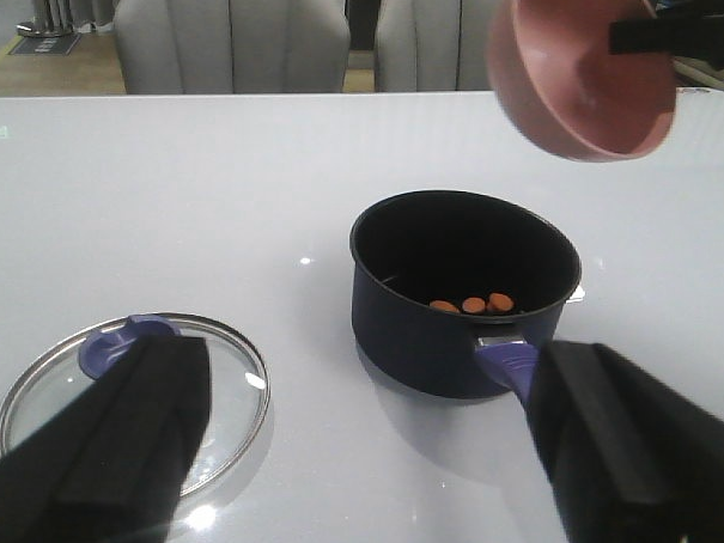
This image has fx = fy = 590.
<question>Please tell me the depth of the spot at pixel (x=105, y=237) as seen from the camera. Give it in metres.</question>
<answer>0.567 m</answer>
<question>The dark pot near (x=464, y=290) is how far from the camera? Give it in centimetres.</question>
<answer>53.3 cm</answer>
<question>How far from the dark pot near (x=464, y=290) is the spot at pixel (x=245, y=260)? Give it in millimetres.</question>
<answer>205 mm</answer>
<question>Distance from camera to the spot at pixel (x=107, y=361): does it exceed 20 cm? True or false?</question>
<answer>True</answer>
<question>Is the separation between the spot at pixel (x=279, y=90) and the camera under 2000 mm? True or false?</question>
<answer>True</answer>
